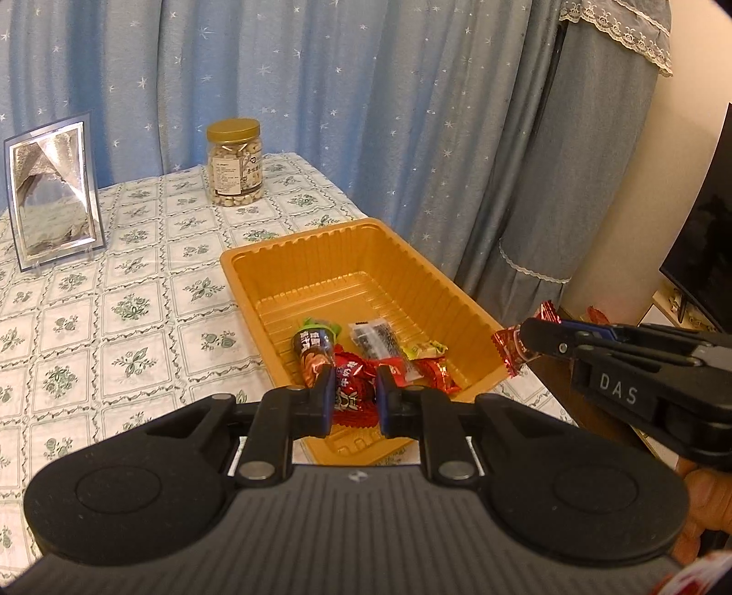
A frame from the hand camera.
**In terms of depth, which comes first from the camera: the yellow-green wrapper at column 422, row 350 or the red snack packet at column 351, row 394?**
The red snack packet.

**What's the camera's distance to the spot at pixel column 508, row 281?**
128.1 cm.

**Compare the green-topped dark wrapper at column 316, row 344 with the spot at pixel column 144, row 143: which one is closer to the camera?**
The green-topped dark wrapper at column 316, row 344.

